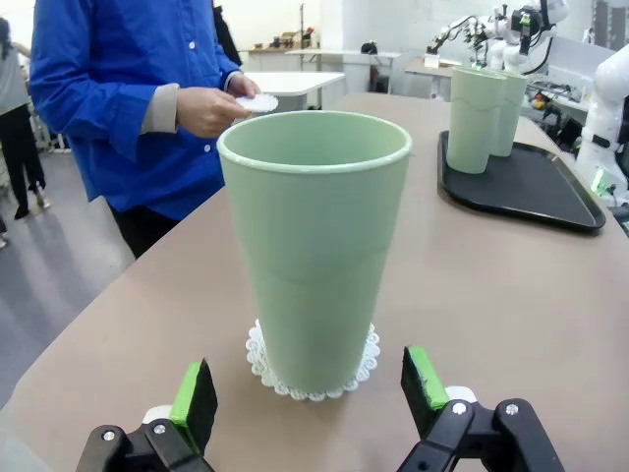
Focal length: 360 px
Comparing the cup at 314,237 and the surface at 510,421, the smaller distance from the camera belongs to the surface at 510,421.
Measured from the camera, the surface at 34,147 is 93.5 inches away.
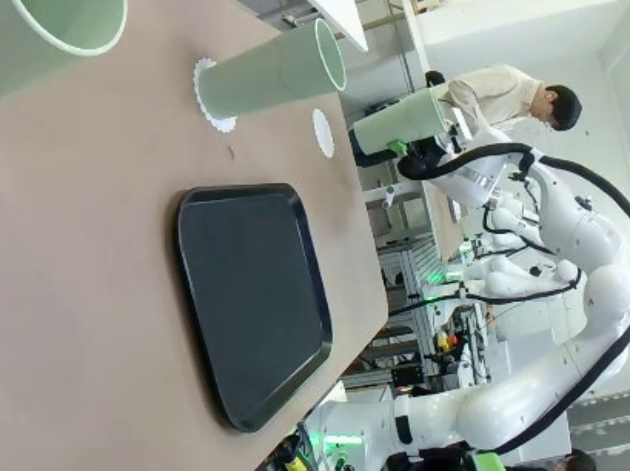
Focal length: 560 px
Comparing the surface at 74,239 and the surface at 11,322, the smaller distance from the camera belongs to the surface at 11,322.
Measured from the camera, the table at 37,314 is 13.7 inches away.
